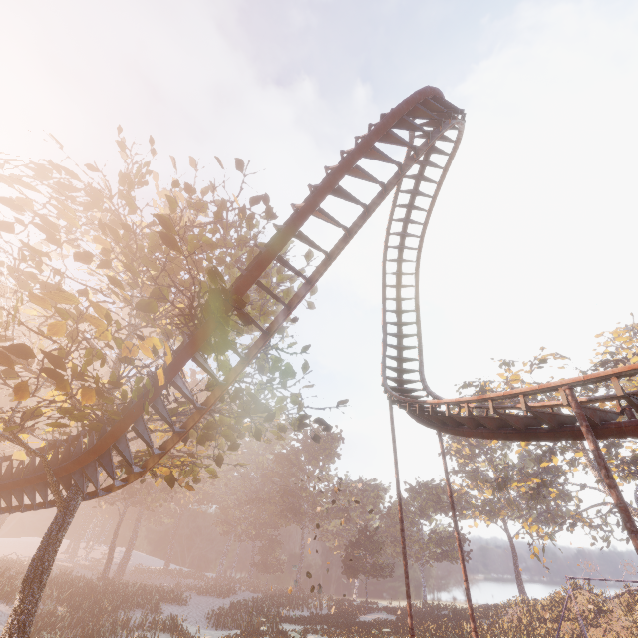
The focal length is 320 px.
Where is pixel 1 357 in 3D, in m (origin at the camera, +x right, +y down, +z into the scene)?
(-6.29, 0.76, 6.32)

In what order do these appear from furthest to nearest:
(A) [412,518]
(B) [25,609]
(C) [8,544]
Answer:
(C) [8,544] → (A) [412,518] → (B) [25,609]

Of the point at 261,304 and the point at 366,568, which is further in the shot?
the point at 366,568

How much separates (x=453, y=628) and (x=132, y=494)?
1604 inches

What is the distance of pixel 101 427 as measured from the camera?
1012cm

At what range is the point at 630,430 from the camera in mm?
6559

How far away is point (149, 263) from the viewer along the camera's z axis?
9.88 meters

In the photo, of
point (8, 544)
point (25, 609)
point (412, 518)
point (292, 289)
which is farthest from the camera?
point (8, 544)

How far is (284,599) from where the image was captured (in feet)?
144

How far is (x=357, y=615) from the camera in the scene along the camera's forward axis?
123 ft

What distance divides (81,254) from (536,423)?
13.9m

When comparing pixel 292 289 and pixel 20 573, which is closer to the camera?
pixel 292 289

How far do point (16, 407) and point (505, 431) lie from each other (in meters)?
13.4

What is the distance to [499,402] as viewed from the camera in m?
35.1

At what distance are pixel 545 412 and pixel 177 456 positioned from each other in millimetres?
16812

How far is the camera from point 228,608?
36969 millimetres

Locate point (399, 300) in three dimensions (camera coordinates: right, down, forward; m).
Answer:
(5.34, -1.23, 21.23)

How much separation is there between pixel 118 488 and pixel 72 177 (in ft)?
33.6

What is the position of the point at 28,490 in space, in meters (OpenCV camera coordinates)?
(-10.88, 6.44, 11.95)

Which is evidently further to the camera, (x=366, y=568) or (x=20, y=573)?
(x=366, y=568)

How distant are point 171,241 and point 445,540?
68.5 metres

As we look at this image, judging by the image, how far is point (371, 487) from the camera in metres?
70.0

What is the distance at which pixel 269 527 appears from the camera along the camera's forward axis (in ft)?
241
